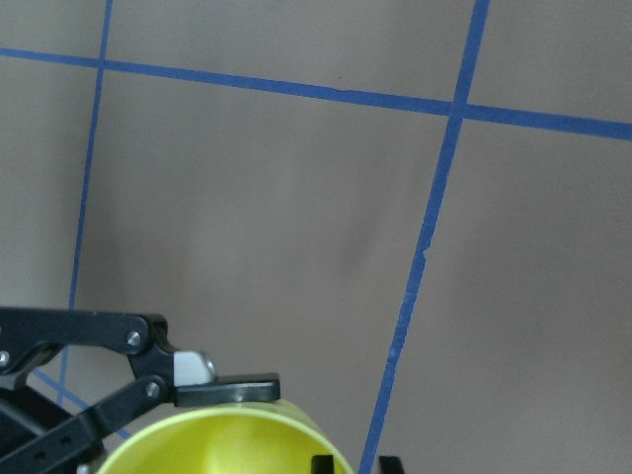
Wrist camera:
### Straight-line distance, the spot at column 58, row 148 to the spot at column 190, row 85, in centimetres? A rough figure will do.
22 cm

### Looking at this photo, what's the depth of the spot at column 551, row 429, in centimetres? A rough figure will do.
30 cm

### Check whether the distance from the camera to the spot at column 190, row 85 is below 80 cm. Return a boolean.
True

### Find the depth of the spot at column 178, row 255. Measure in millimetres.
463 mm

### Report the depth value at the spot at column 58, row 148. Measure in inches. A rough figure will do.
22 in

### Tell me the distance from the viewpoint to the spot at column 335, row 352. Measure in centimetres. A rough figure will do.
38 cm

